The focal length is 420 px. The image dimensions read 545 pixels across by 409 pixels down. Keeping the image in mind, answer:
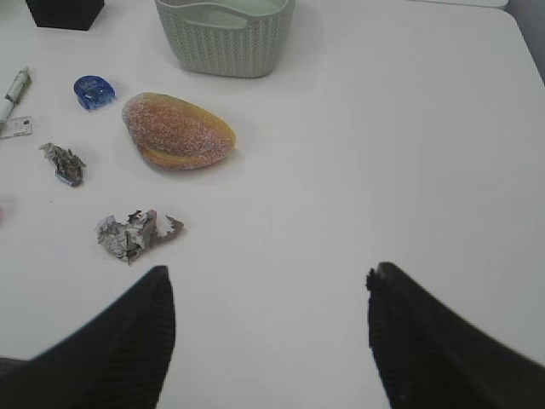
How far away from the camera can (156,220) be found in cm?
38.5

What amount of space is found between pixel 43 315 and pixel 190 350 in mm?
122

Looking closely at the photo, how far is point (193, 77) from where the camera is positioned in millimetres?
514

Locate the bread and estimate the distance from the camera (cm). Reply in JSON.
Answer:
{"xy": [179, 129], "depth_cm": 38.2}

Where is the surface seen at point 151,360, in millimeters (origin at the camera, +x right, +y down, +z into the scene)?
(-28, 40, 97)

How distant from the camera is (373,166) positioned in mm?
437

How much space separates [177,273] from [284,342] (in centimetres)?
10.8

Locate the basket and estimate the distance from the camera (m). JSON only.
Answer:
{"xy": [226, 35], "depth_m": 0.449}

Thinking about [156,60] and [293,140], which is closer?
[293,140]

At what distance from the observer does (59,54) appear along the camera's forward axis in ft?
1.75

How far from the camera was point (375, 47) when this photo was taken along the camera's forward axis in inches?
22.00

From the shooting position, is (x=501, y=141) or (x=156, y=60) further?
(x=156, y=60)

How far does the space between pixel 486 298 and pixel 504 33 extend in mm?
408

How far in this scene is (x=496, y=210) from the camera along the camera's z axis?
40.9 centimetres

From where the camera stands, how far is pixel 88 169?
16.69 inches

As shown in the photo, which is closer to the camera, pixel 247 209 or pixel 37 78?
pixel 247 209

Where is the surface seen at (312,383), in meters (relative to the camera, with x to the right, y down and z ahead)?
(0.028, 0.144, 0.311)

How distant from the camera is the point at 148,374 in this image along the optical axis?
0.315ft

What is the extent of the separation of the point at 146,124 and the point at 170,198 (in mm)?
73
